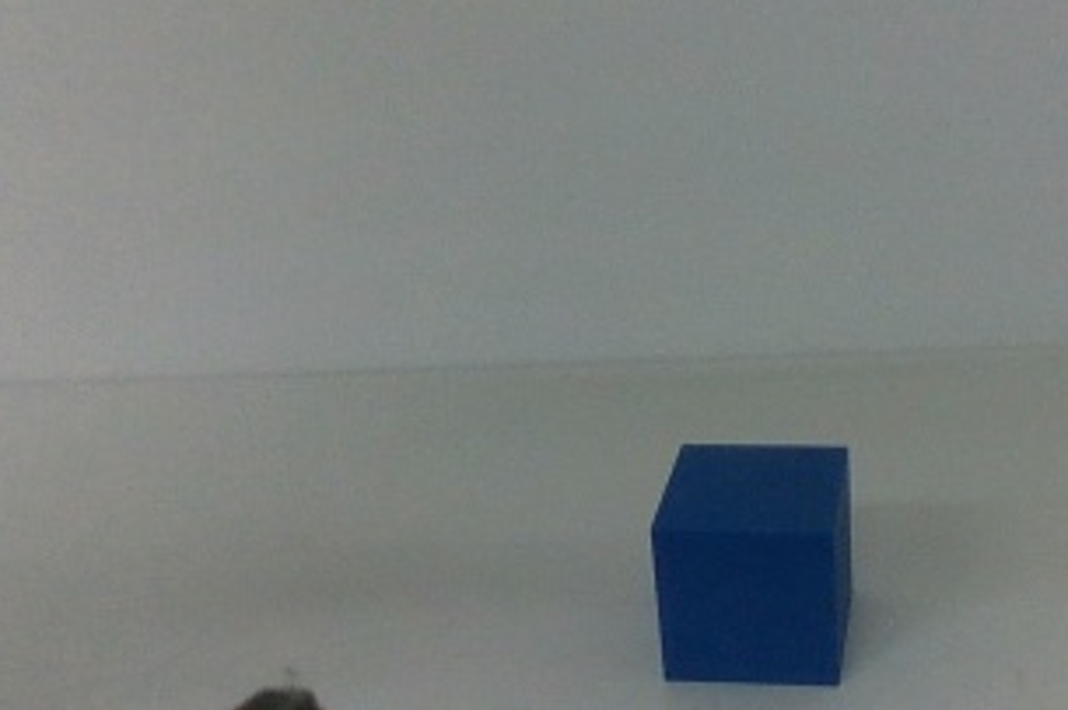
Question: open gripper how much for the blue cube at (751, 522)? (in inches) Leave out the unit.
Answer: 2.1

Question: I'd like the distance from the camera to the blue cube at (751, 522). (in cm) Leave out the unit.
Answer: 42.5

